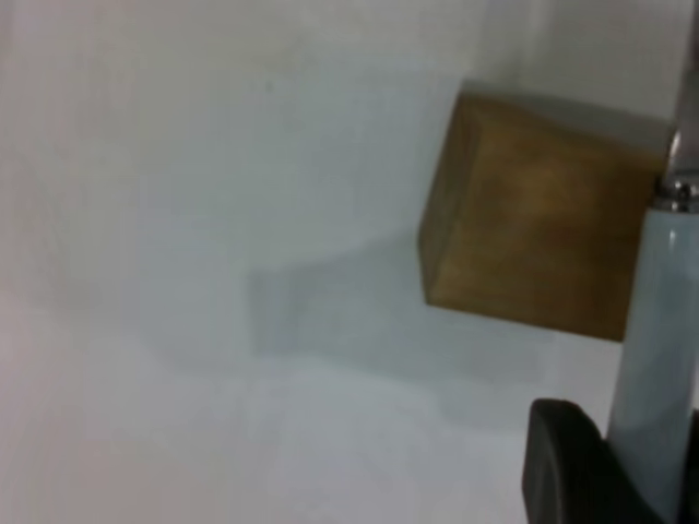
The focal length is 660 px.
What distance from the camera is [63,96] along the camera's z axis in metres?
0.139

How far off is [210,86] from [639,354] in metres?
0.095

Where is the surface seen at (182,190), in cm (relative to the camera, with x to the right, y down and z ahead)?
(-3.5, -1.7, 14.7)

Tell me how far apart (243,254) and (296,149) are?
2.8 cm

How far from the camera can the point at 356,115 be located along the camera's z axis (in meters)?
0.139

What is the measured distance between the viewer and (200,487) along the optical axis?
7.23 inches

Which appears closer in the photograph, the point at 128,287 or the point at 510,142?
the point at 510,142

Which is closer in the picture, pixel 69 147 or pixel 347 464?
pixel 69 147

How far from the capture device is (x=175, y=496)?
18.5 centimetres

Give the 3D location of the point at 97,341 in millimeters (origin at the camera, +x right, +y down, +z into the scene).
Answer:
(-61, 18, 164)

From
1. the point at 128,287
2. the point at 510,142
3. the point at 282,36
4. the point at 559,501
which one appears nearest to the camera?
the point at 559,501

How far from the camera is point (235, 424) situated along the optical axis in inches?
6.85

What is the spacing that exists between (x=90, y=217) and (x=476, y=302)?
0.288 ft

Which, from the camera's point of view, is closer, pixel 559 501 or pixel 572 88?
pixel 559 501

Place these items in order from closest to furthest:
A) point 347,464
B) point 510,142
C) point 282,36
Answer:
point 510,142, point 282,36, point 347,464

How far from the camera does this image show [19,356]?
0.549ft

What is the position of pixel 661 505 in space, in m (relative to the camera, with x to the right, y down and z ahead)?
(0.051, 0.038, 0.108)

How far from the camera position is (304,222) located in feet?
0.488

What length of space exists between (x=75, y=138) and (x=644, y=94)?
11.8cm

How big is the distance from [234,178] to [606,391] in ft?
0.343

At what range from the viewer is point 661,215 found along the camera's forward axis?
0.342 ft

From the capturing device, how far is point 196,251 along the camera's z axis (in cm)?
15.3
